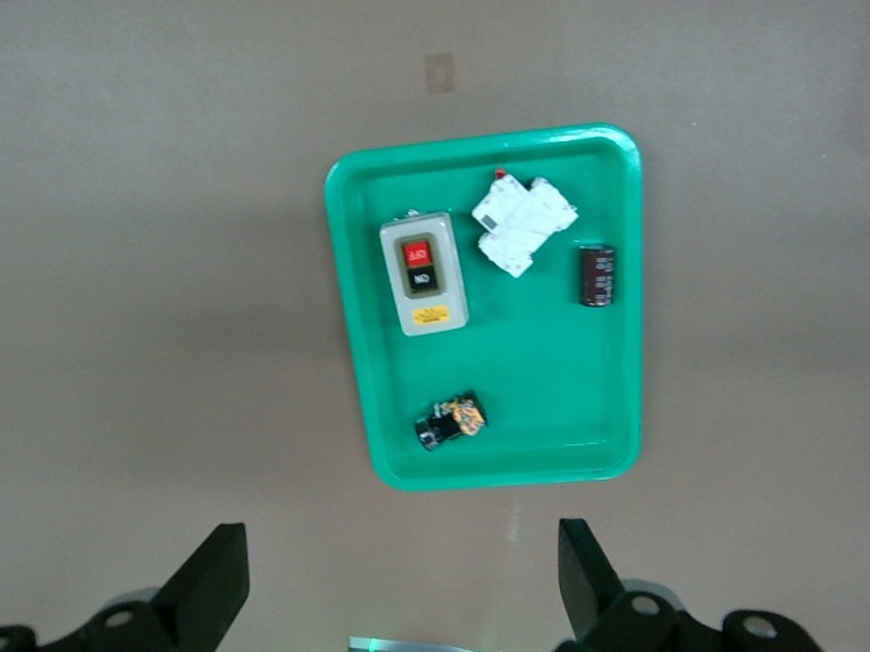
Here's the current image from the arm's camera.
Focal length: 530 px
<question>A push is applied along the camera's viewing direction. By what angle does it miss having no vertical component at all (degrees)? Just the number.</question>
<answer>71</answer>
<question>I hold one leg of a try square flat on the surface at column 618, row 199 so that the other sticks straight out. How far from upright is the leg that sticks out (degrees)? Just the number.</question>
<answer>60</answer>
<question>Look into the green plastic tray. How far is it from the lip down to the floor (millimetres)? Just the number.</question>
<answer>24</answer>
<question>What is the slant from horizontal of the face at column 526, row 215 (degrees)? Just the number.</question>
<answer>1</answer>
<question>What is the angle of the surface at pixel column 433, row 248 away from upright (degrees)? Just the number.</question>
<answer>78</answer>
